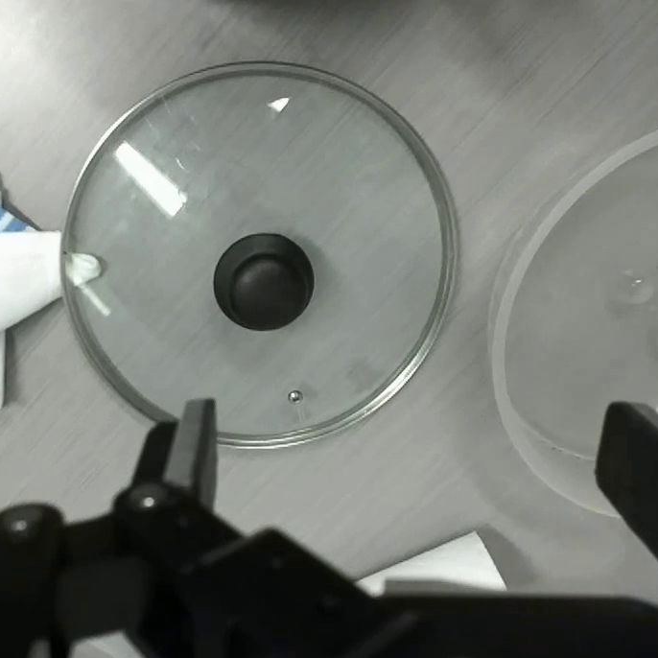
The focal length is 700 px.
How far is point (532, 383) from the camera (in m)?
0.484
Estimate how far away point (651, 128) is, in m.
0.432
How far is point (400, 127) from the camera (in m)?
0.418
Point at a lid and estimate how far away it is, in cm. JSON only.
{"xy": [350, 191], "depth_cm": 43.2}
